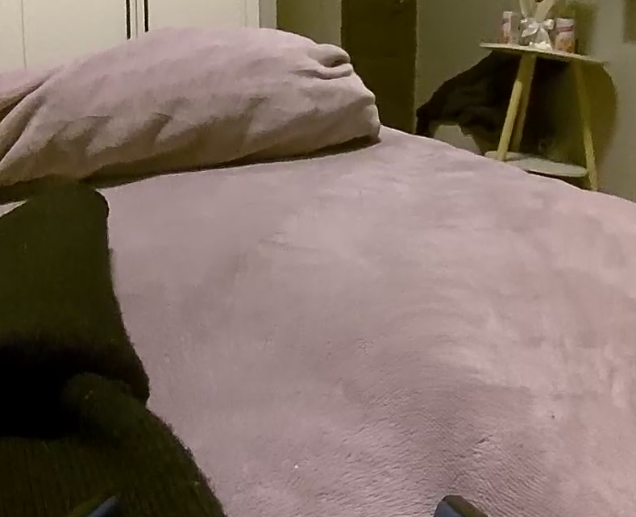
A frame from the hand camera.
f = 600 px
The Euclidean distance from the heaped blanket @ (122, 111) to pixel (276, 131) measures 6 inches.
From the lens, pixel (142, 105) is about 22 inches away.
From the lens, the heaped blanket @ (122, 111) is about 22 inches away.
